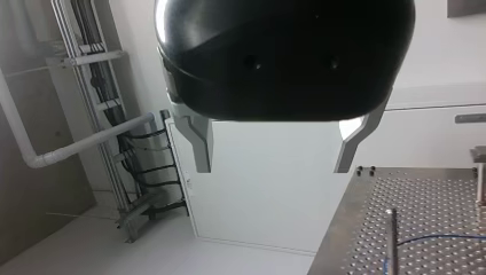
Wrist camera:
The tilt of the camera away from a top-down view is 71 degrees.
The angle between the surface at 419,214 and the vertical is 90 degrees.
